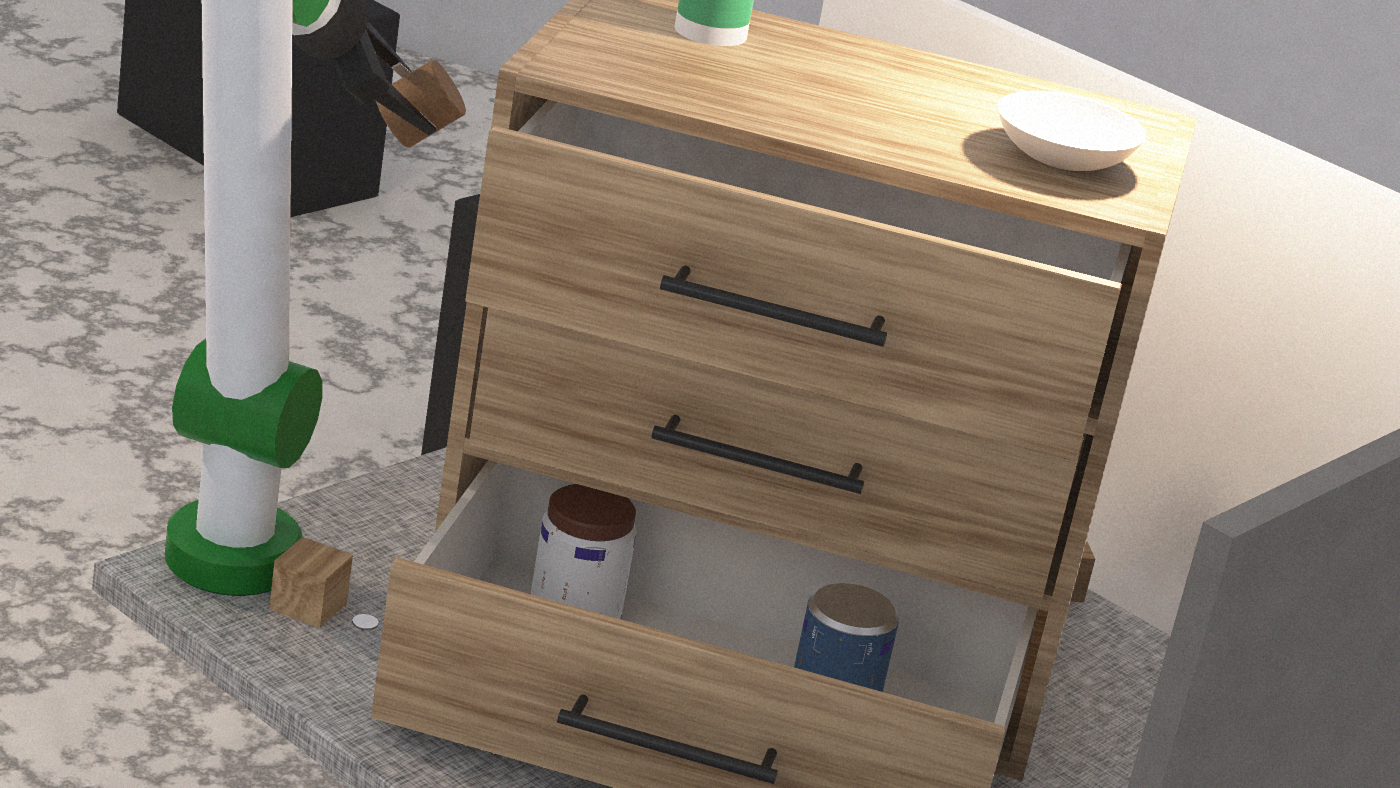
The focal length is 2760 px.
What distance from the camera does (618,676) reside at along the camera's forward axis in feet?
6.796

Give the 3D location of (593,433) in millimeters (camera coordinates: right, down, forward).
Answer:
(-85, 31, 2196)

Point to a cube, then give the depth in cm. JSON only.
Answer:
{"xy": [310, 582], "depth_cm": 225.9}

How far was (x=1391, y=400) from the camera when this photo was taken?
7.874ft

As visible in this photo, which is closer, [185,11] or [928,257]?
[928,257]

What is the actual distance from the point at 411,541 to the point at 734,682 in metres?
0.472

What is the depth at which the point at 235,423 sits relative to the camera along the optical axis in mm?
2231

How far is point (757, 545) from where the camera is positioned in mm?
2313

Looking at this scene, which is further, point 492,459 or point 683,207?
point 492,459

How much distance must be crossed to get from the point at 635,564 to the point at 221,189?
0.495 meters

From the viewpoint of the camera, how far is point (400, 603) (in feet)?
6.867

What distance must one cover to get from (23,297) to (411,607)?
8.385 ft

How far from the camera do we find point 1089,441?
2.403 m

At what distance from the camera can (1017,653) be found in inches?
85.28

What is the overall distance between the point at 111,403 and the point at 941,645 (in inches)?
86.74

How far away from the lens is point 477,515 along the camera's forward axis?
89.79 inches

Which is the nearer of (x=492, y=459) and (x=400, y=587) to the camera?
(x=400, y=587)

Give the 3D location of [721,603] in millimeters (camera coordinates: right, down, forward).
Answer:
(18, 178, 2345)

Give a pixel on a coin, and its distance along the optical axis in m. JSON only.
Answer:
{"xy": [365, 622], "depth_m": 2.288}
